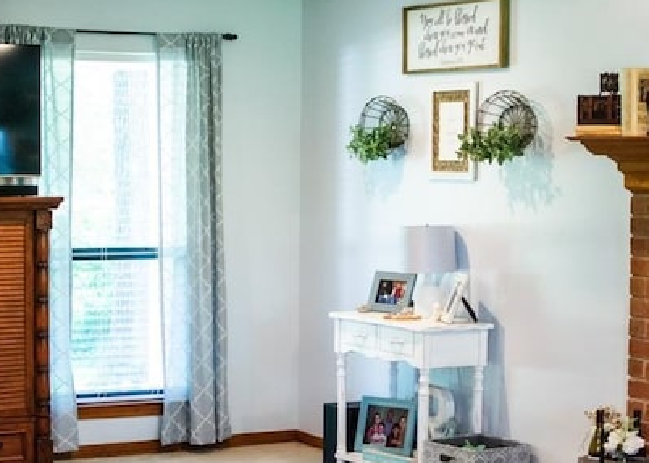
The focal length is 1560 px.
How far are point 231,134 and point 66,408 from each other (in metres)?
1.70

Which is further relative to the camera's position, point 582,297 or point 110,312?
point 110,312

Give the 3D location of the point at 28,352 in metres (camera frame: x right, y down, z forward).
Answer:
(-1.37, 0.56, 7.18)

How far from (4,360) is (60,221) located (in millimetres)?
887

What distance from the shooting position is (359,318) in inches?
284

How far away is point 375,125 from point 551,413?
1.86 m

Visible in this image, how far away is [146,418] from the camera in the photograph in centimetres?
814

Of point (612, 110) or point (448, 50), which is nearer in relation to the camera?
point (612, 110)

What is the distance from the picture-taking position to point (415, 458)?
23.0 ft

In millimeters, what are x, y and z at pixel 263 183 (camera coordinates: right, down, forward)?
(-327, -261, 8413)

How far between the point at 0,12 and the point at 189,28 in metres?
1.00

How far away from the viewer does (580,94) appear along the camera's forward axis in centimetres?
657

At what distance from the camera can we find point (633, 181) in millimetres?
6181

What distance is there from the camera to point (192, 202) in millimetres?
8090

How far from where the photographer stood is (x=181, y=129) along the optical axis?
8.08 metres

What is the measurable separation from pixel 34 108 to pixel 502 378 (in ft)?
8.35

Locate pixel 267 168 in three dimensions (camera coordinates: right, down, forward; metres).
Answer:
(-0.31, -0.34, 8.42)

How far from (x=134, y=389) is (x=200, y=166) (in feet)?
4.00

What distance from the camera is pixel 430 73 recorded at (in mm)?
7457

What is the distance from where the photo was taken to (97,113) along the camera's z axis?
26.2 ft

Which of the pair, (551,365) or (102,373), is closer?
(551,365)
